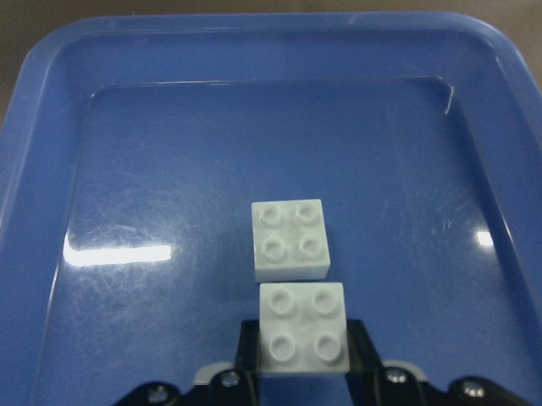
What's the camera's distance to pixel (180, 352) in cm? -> The distance from the camera to pixel (180, 352) comes out to 16.7 centimeters.
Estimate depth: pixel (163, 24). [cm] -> Measured from the camera, pixel (163, 24) is 21.9 centimeters away.
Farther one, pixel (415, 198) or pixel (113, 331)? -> Measured from the camera, the farther of pixel (415, 198) and pixel (113, 331) is pixel (415, 198).
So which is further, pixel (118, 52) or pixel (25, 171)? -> Between pixel (118, 52) and pixel (25, 171), the object deeper in the scene is pixel (118, 52).
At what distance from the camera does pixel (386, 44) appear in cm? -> Pixel (386, 44) sits 23.1 centimeters from the camera.
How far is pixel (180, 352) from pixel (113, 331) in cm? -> Measured in 3D, the distance from pixel (180, 352) to pixel (113, 331) is 3.1 centimeters.
